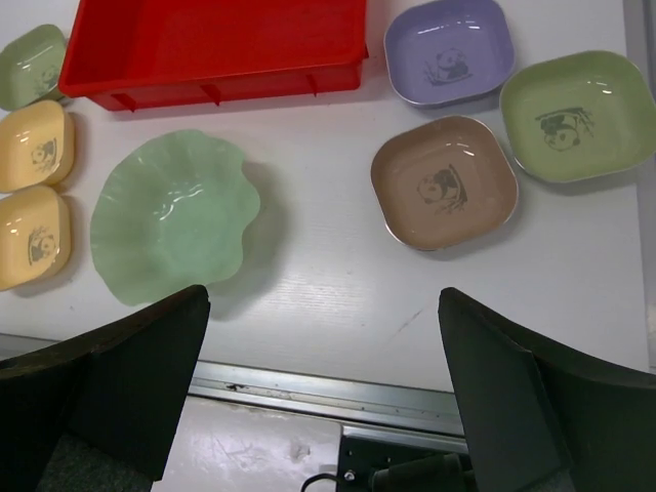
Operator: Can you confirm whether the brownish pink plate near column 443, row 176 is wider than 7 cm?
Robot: yes
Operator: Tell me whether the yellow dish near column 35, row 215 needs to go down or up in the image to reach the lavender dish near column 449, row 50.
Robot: up
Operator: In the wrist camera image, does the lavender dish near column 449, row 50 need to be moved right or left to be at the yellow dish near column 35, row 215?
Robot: left
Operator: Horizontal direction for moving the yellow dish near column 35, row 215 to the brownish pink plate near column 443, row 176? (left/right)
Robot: right
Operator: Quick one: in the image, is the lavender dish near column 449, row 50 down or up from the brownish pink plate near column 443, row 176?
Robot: up
